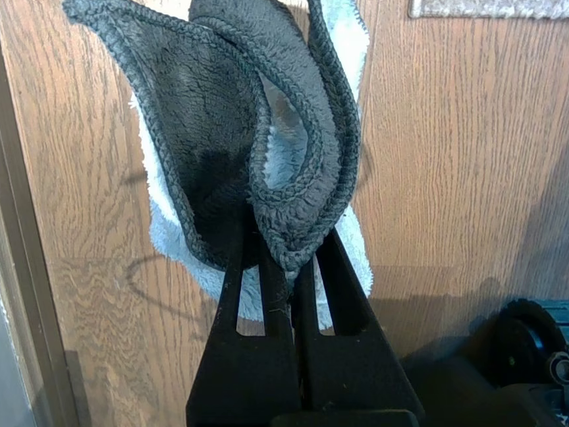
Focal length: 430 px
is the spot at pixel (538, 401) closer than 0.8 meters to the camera yes
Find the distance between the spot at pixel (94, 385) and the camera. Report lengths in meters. 0.59
